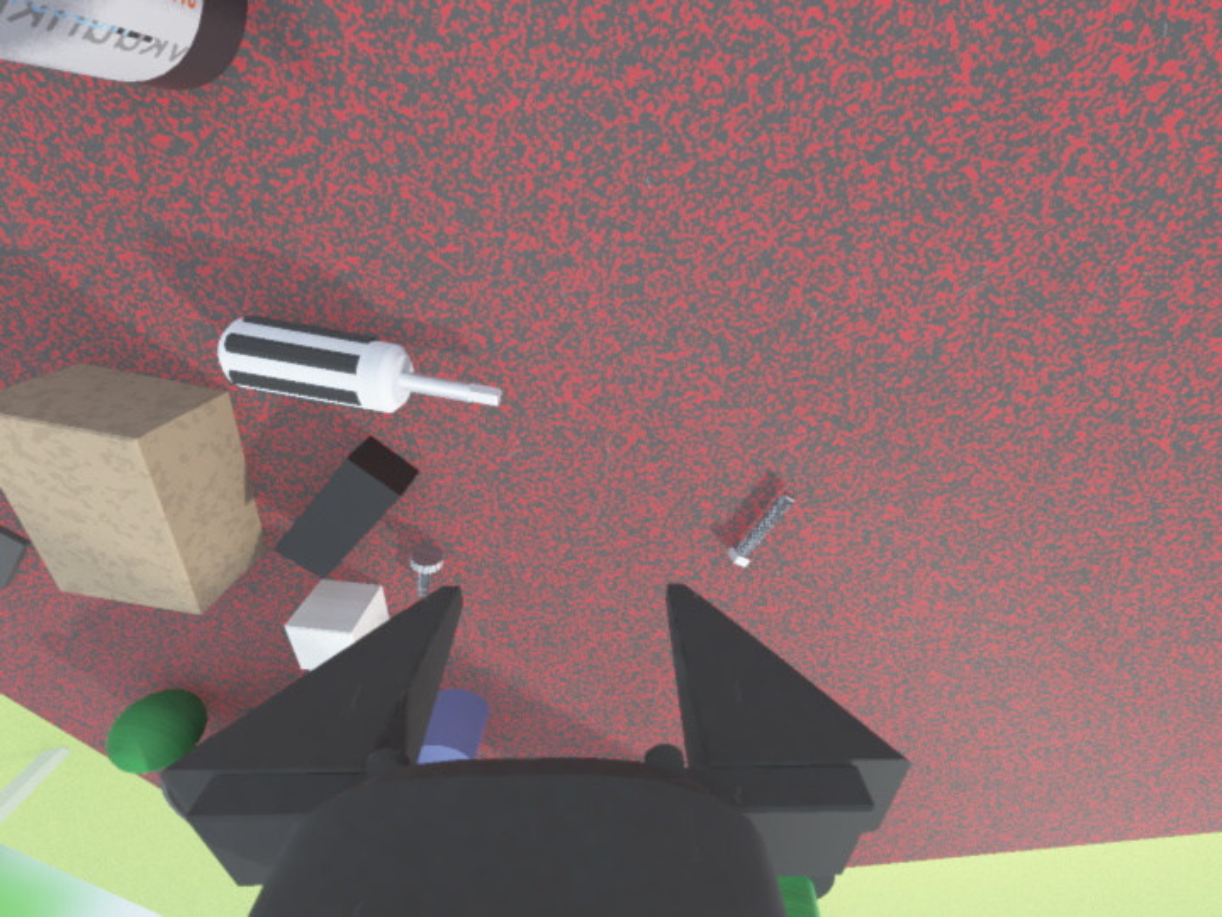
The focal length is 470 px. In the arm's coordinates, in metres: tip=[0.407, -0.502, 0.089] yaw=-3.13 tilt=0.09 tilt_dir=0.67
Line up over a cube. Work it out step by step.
Cube: pixel (335, 618)
Going straight down, the gripper lands at: (594, 430)
Error right in the picture ≈ -0.118 m
Error up in the picture ≈ -0.087 m
Picture right, in the arm's axes = (cos(yaw), sin(yaw)) = (cos(-3.13), sin(-3.13)) = (-1.000, -0.012)
Picture up, in the arm's axes = (-sin(yaw), cos(yaw)) = (0.012, -1.000)
Move = error right * picture right + error up * picture up = -0.118 * (-1.000, -0.012) + (-0.087) * (0.012, -1.000) = (0.117, 0.088) m
Target = tip + move = (0.407, -0.502) + (0.117, 0.088) = (0.524, -0.414) m
Distance to move = sqrt(0.117^2 + 0.088^2) = 0.146 m
Lined up already (within 0.02 m)? 0.146 >= 0.02, so no
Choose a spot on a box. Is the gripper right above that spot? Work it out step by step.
Box: pixel (129, 484)
Going straight down, the gripper lands at: (594, 430)
Error right in the picture ≈ -0.153 m
Error up in the picture ≈ -0.003 m
Picture right, in the arm's axes = (cos(yaw), sin(yaw)) = (cos(-3.13), sin(-3.13)) = (-1.000, -0.012)
Picture up, in the arm's axes = (-sin(yaw), cos(yaw)) = (0.012, -1.000)
Move = error right * picture right + error up * picture up = -0.153 * (-1.000, -0.012) + (-0.003) * (0.012, -1.000) = (0.153, 0.005) m
Target = tip + move = (0.407, -0.502) + (0.153, 0.005) = (0.560, -0.497) m
Distance to move = sqrt(0.153^2 + 0.005^2) = 0.153 m
Lined up (within 0.02 m)? 0.153 >= 0.02, so no
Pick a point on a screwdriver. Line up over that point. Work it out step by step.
Screwdriver: pixel (331, 367)
Going straight down, the gripper lands at: (594, 430)
Error right in the picture ≈ -0.082 m
Error up in the picture ≈ 0.033 m
Picture right, in the arm's axes = (cos(yaw), sin(yaw)) = (cos(-3.13), sin(-3.13)) = (-1.000, -0.012)
Picture up, in the arm's axes = (-sin(yaw), cos(yaw)) = (0.012, -1.000)
Move = error right * picture right + error up * picture up = -0.082 * (-1.000, -0.012) + 0.033 * (0.012, -1.000) = (0.082, -0.032) m
Target = tip + move = (0.407, -0.502) + (0.082, -0.032) = (0.489, -0.534) m
Distance to move = sqrt(0.082^2 + (-0.032)^2) = 0.088 m
Lined up already (within 0.02 m)? 0.088 >= 0.02, so no
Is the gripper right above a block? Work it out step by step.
Block: pixel (347, 508)
Going straight down, the gripper lands at: (594, 430)
Error right in the picture ≈ -0.097 m
Error up in the picture ≈ -0.027 m
Picture right, in the arm's axes = (cos(yaw), sin(yaw)) = (cos(-3.13), sin(-3.13)) = (-1.000, -0.012)
Picture up, in the arm's axes = (-sin(yaw), cos(yaw)) = (0.012, -1.000)
Move = error right * picture right + error up * picture up = -0.097 * (-1.000, -0.012) + (-0.027) * (0.012, -1.000) = (0.097, 0.028) m
Target = tip + move = (0.407, -0.502) + (0.097, 0.028) = (0.504, -0.474) m
Distance to move = sqrt(0.097^2 + 0.028^2) = 0.101 m
Lined up (within 0.02 m)? 0.101 >= 0.02, so no
